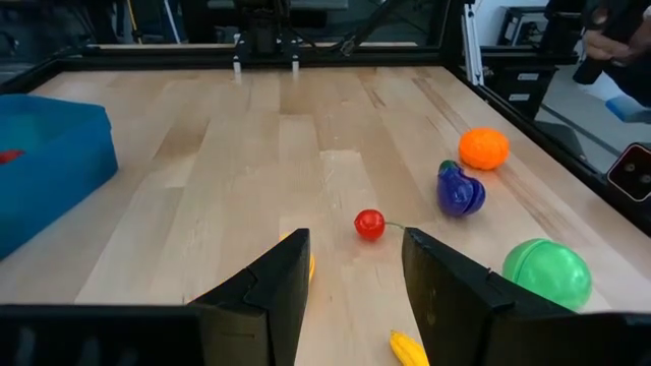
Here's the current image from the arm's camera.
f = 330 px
1. how far ahead along the gripper direction is the small red ball located at x=369, y=220
Measure in metres. Format: JSON
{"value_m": 0.144}
